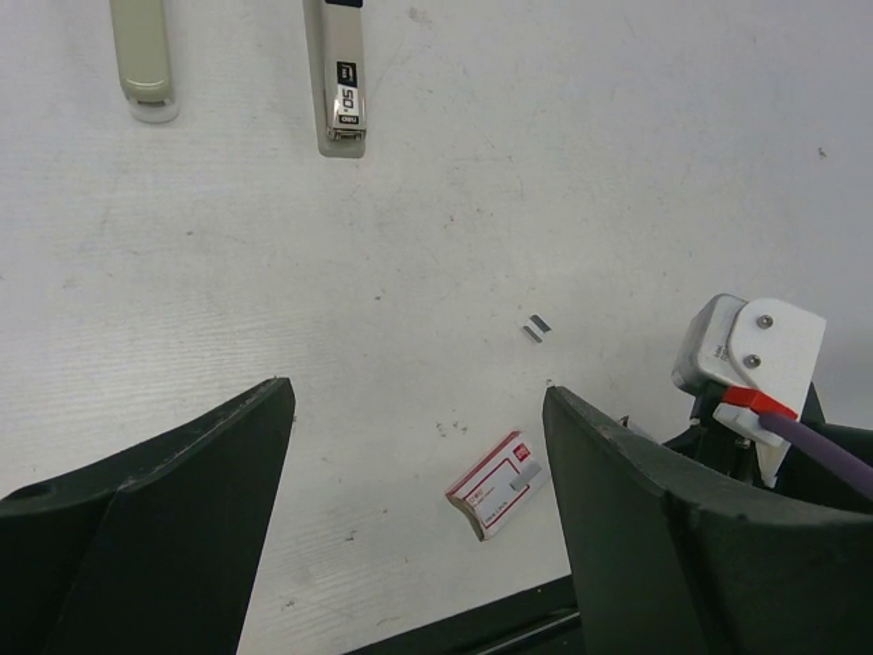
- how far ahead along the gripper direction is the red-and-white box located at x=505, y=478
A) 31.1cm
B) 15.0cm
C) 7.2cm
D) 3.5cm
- C) 7.2cm
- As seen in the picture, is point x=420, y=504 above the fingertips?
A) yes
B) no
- B) no
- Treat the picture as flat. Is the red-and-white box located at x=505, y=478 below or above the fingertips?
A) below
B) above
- A) below
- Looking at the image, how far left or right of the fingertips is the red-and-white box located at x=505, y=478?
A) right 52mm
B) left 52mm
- A) right 52mm
